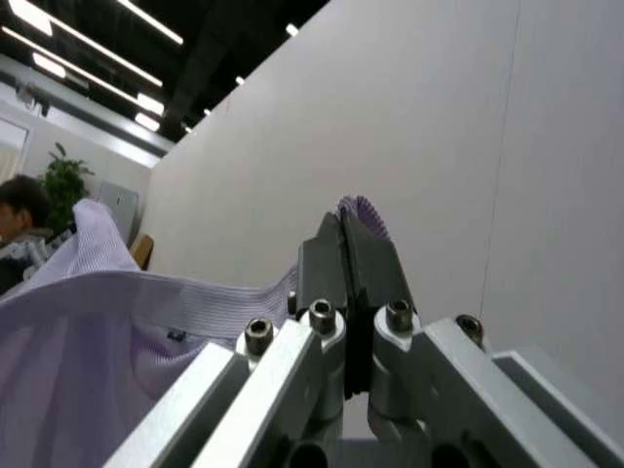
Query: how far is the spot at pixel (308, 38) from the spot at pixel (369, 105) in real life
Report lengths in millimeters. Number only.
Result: 602
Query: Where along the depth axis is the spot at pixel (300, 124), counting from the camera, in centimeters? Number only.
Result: 134.5
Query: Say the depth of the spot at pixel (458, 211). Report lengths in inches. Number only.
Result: 26.9
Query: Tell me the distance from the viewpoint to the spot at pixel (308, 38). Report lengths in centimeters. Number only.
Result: 144.3
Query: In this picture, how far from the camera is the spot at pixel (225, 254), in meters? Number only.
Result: 1.729
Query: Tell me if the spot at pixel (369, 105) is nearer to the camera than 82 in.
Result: Yes
